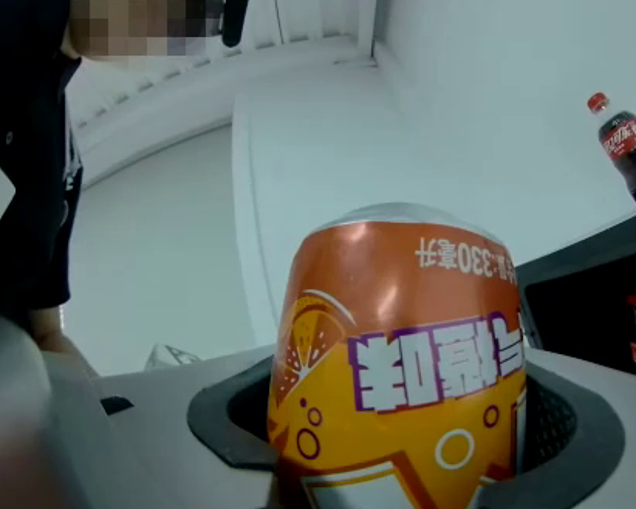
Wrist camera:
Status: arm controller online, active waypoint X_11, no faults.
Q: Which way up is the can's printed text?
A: Upside down
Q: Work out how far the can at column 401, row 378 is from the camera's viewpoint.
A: Roughly 62 mm from the viewpoint.
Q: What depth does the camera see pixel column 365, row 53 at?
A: Roughly 1369 mm from the viewpoint.
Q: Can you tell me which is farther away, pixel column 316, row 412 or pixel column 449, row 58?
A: I'd go with pixel column 449, row 58.
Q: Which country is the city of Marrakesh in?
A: Morocco
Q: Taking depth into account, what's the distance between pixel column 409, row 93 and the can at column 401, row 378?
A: About 1481 mm apart.
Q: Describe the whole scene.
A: A colourful can with an orange slice design and Chinese characters fills the lower middle of the view, with dark gripper parts around it. A person in dark clothes stands at the left, their face pixelated, and a cola bottle with a red cap is at the right. Plain pale walls and a white ceiling are in the background.
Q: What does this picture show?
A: An orange and yellow drink can seen close up in front of a dark gripper, with a person in dark clothing and a cola bottle in a white room.
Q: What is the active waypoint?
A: The active waypoint is X_11.
